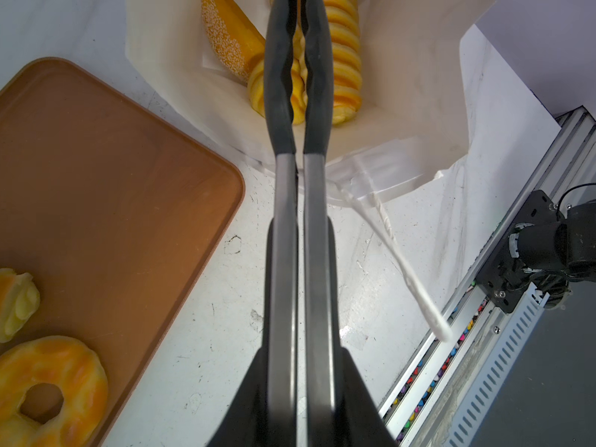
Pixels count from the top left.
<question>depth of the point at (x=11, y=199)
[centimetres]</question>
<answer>Close to 26.9 centimetres.</answer>
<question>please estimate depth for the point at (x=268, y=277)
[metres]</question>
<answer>Estimated at 0.072 metres.</answer>
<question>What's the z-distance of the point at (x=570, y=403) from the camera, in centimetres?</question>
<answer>Maybe 37.5 centimetres.</answer>
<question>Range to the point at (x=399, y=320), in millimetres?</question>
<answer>Maybe 340 millimetres.</answer>
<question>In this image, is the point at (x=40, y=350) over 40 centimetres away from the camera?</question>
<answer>nope</answer>
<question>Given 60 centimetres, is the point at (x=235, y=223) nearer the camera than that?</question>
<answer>yep</answer>
